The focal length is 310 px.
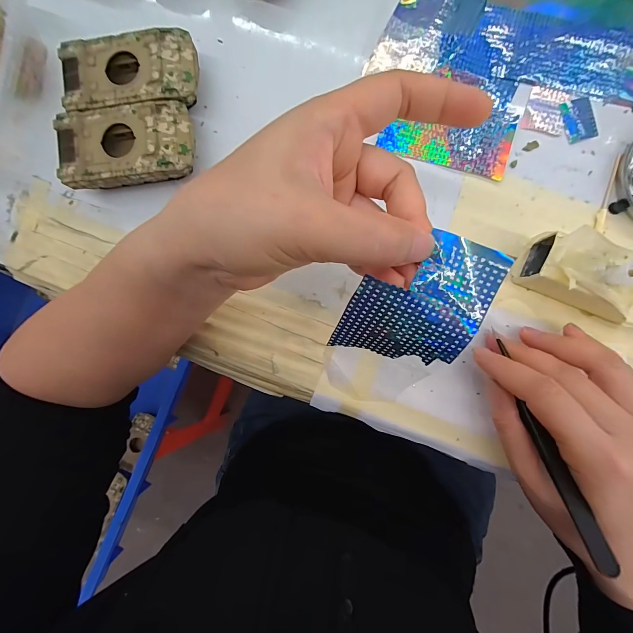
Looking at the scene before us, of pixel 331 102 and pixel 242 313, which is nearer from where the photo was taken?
pixel 331 102

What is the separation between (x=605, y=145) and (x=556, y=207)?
52 millimetres

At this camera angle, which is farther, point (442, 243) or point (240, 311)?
point (240, 311)

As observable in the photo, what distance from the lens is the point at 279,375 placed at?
22.9 cm

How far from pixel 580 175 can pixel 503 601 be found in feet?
1.542

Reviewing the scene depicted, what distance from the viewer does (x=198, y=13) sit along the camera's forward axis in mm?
247

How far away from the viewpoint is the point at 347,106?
0.124 meters

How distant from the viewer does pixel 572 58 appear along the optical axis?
8.56 inches

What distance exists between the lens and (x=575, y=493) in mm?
156

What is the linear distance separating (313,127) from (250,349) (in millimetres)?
151

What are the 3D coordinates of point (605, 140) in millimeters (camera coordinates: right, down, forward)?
(202, -123, 214)

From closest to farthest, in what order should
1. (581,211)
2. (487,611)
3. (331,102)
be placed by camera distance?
1. (331,102)
2. (581,211)
3. (487,611)

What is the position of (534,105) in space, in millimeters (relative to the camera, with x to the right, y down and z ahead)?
(155, -150, 219)

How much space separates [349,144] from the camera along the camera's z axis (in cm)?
13.3

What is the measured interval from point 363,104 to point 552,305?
18.7 cm

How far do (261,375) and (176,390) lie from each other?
310 millimetres

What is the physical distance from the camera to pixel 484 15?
0.223 m

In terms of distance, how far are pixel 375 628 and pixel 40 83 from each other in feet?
1.521

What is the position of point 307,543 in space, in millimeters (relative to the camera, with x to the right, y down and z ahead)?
(-6, 156, 213)

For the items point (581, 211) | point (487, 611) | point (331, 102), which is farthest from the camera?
point (487, 611)

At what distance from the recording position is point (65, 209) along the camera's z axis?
0.255m

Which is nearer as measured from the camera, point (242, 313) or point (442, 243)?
point (442, 243)

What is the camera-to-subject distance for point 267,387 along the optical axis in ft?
0.791
